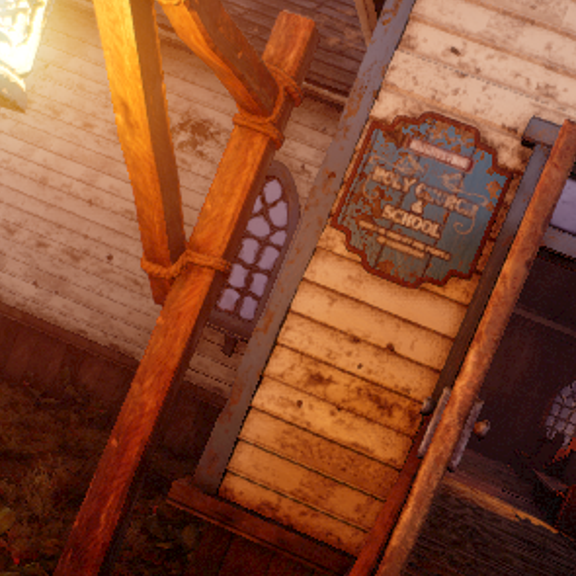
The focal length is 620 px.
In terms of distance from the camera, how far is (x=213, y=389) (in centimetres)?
828

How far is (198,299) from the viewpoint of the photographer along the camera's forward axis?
114 inches

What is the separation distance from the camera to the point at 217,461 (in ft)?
12.8

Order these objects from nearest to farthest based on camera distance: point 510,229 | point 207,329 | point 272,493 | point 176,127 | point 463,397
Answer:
point 463,397, point 510,229, point 272,493, point 207,329, point 176,127

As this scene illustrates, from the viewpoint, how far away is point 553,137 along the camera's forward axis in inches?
141

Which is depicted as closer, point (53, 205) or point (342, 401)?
point (342, 401)

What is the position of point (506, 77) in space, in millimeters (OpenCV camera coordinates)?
(1341, -1253, 3869)

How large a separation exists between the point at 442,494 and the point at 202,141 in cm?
546

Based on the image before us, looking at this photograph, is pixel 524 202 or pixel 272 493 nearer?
pixel 524 202

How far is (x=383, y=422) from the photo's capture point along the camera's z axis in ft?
12.1

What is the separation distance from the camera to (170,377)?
114 inches

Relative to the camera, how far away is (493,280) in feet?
11.6

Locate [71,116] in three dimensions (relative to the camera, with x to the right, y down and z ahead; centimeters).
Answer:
(-272, -214, 948)

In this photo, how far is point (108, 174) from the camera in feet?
30.1

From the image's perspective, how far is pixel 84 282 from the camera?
9024mm

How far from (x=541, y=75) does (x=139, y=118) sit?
2.55 metres

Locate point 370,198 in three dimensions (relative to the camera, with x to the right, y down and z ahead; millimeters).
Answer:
(523, -524, 3930)

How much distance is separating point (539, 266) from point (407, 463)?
14231mm

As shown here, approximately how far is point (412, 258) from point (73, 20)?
757 centimetres

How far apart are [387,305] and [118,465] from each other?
5.86ft

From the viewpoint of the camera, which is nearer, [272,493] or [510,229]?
[510,229]

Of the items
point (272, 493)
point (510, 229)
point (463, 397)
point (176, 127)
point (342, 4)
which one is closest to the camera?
point (463, 397)

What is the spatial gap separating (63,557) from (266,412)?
143 centimetres
